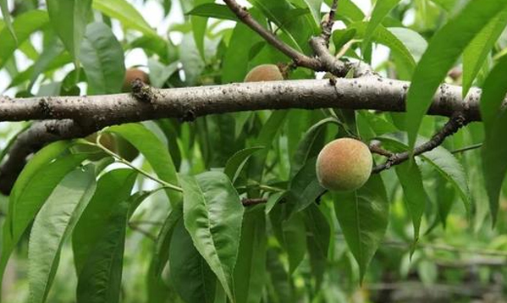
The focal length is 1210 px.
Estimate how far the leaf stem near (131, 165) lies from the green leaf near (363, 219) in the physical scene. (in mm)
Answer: 180 mm.
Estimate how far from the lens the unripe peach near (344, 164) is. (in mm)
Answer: 824 mm.
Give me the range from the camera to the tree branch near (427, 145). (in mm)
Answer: 828 mm.
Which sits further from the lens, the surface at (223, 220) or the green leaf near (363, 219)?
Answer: The green leaf near (363, 219).
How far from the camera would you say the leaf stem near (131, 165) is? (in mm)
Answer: 899 mm.
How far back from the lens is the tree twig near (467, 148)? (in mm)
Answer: 894 mm.
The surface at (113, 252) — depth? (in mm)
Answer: 874 mm.
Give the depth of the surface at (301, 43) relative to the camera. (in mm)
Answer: 952 mm.
